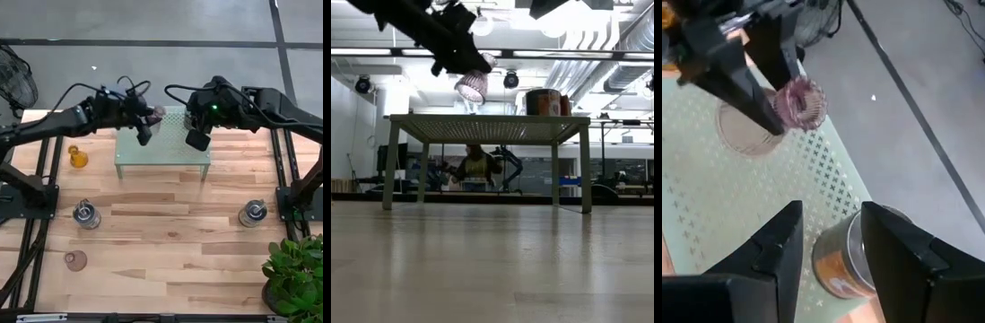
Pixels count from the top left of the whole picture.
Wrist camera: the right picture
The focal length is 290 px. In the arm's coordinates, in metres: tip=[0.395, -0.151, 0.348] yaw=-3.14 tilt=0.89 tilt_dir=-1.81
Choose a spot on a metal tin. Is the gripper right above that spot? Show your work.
Metal tin: at (853, 256)
Going straight down, the gripper lands at: (746, 288)
Gap right in the image ~ 0.061 m
Gap up in the image ~ 0.009 m
Image right, in the arm's axes = (cos(yaw), sin(yaw)) = (cos(-3.14), sin(-3.14)) = (-1.000, -0.002)
Image up, in the arm's axes = (-sin(yaw), cos(yaw)) = (0.002, -1.000)
Move = gap right * image right + gap up * image up = 0.061 * (-1.000, -0.002) + 0.009 * (0.002, -1.000) = (-0.061, -0.009) m
Goal = tip + move = (0.395, -0.151) + (-0.061, -0.009) = (0.334, -0.160) m
Length of the move = sqrt((-0.061)**2 + (-0.009)**2) = 0.062 m
Lined up (within 0.02 m)? 0.062 >= 0.02, so no
